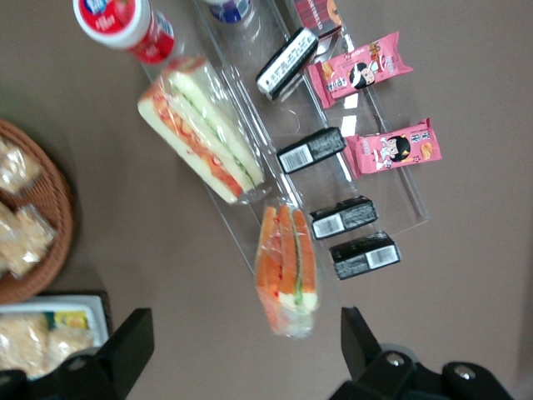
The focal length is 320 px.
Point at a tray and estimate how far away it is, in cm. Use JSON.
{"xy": [237, 49], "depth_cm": 44.6}
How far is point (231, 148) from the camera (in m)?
0.288
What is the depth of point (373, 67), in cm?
39.5
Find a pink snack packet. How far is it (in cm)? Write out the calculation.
Pixel: (337, 77)
Edges: (314, 88), (399, 55)
Span in pixels = √((399 - 314)² + (88 - 55)²) = 91 px
True span ≈ 11.1 cm
Depth = focal length × true span / span in pixels = 320 × 11.1 / 91 = 39.0 cm
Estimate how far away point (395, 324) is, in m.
0.526
